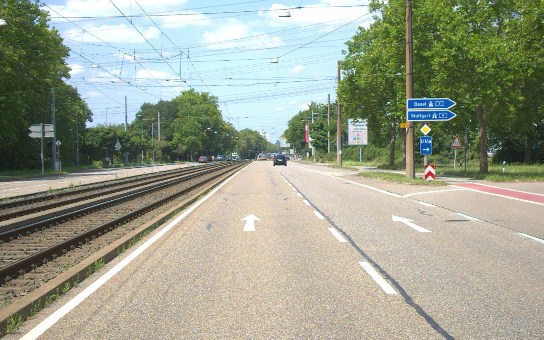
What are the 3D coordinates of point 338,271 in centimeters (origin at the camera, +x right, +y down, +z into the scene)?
(88, 134, 1245)

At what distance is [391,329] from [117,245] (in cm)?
814

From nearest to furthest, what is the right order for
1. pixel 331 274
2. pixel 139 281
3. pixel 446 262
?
pixel 139 281 < pixel 331 274 < pixel 446 262

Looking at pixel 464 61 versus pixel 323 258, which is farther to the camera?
pixel 464 61

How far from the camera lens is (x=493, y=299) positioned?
10.3 meters

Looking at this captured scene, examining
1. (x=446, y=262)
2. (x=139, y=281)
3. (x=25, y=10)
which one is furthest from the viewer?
(x=25, y=10)

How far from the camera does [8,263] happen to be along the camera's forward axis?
1412cm

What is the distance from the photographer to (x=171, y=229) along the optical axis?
18.9 meters

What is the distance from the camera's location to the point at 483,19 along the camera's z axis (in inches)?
2204

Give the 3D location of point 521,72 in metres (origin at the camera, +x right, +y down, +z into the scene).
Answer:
(13.79, -5.10, 53.20)

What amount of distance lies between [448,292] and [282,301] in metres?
2.01

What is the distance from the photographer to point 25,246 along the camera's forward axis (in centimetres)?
1684

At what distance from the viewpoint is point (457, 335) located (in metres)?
8.29

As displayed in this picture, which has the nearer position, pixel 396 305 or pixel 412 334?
pixel 412 334

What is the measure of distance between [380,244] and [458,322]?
7386 mm

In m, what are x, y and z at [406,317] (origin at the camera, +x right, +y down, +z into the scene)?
(1.28, 1.40, 9.10)

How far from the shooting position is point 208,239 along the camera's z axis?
55.4 ft

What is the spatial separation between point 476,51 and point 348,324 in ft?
144

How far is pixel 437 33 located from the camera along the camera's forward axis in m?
54.0

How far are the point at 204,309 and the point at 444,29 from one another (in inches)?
1983

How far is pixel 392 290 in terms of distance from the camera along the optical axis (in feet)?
35.6

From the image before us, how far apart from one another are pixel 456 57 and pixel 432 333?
44.3 m

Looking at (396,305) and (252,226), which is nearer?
(396,305)
